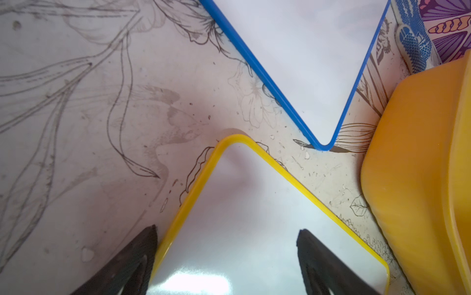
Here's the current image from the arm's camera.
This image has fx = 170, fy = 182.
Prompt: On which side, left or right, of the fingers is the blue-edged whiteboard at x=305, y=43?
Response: right

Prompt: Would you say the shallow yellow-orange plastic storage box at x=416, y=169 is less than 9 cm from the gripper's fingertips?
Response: No.

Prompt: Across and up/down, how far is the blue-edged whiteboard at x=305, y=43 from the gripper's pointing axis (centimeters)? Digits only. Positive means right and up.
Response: 7.1, 9.7

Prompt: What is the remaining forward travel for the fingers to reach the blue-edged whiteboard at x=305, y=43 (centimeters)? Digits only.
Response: 11.2

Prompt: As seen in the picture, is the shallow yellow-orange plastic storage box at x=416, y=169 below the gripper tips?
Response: No.

